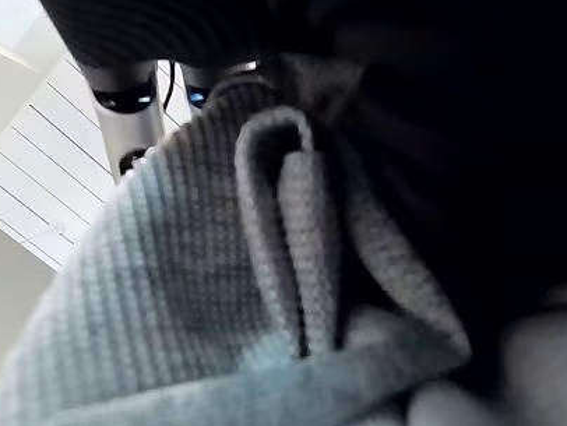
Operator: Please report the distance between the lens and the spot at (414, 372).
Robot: Roughly 0.061 metres from the viewpoint.
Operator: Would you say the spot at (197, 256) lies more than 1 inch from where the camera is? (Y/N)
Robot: Y
